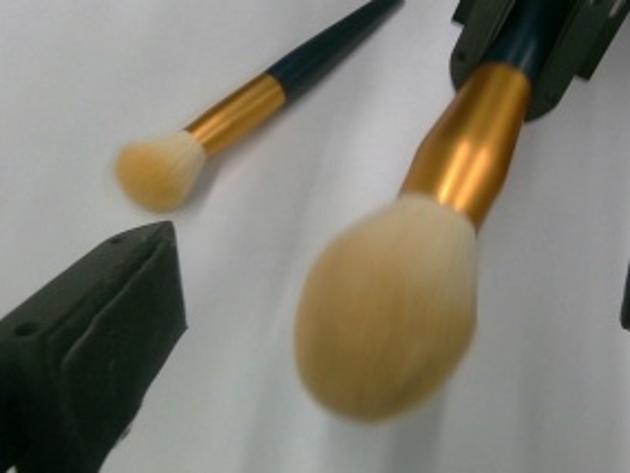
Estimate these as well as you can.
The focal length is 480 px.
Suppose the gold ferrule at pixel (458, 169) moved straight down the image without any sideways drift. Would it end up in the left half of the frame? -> No
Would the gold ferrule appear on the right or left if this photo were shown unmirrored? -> Right
